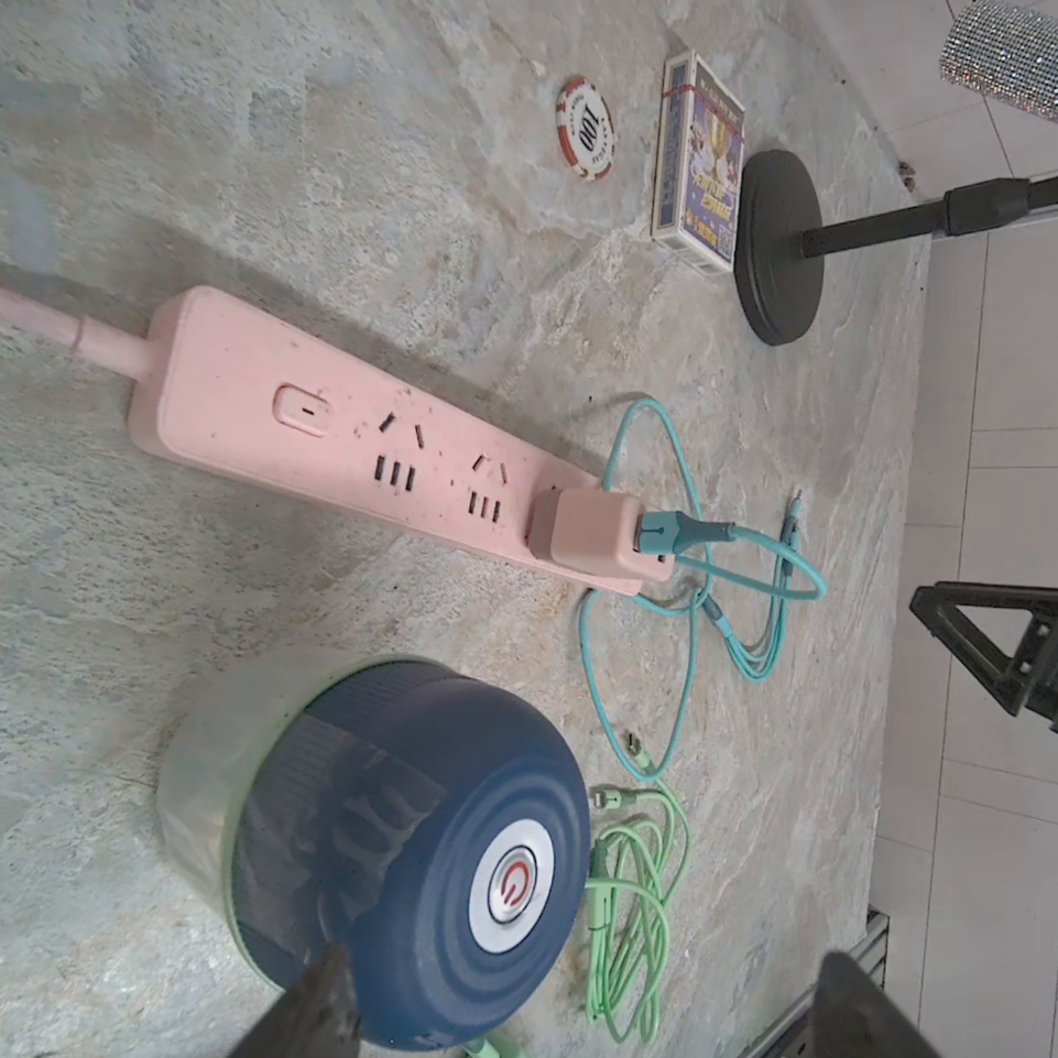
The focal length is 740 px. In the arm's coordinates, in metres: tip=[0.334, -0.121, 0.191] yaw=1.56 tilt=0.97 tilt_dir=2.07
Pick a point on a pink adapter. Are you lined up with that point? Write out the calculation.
Pink adapter: at (592, 541)
Spot straight below the gripper: (87, 732)
Error right in the picture: about 0.140 m
Error up in the picture: about 0.047 m
Picture right, in the arm's axes = (cos(yaw), sin(yaw)) = (cos(1.56), sin(1.56)) = (0.011, 1.000)
Picture up, in the arm's axes = (-sin(yaw), cos(yaw)) = (-1.000, 0.011)
Move = error right * picture right + error up * picture up = 0.140 * (0.011, 1.000) + 0.047 * (-1.000, 0.011) = (-0.045, 0.141) m
Goal = tip + move = (0.334, -0.121) + (-0.045, 0.141) = (0.289, 0.020) m
Distance to move = sqrt((-0.045)^2 + 0.141^2) = 0.148 m
Lined up (within 0.02 m)? 0.148 >= 0.02, so no
